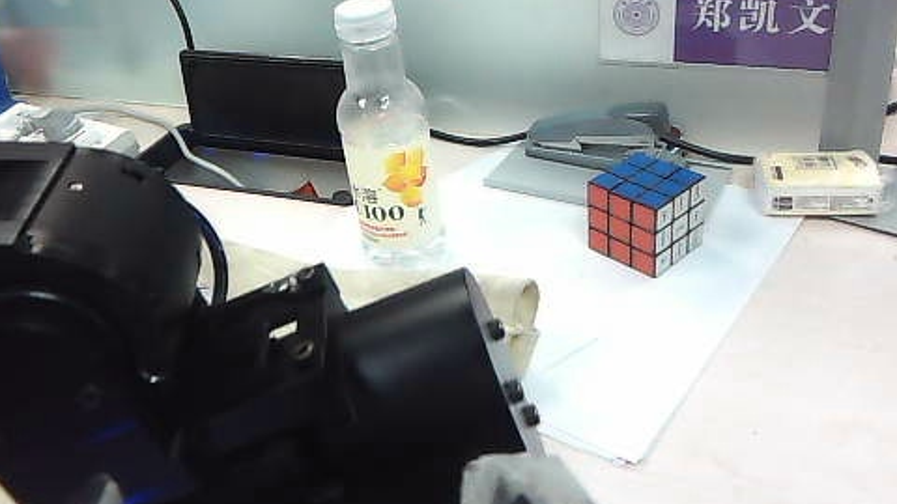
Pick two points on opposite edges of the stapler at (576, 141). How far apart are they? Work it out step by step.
Physical size: about 12.5 cm
Edges: (525, 148), (669, 129)
Size in pixels = sqrt((669 - 525)^2 + (148 - 129)^2) = 145 px
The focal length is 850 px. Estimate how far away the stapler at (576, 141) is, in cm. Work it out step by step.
Distance from the camera = focal length * physical size / size in pixels = 850 * 12.5 / 145 = 73.3 cm
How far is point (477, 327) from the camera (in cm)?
19.2
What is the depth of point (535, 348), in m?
0.548
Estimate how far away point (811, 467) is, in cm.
44.4
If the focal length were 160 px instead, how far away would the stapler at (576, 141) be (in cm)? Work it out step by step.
Distance from the camera = focal length * physical size / size in pixels = 160 * 12.5 / 145 = 13.8 cm
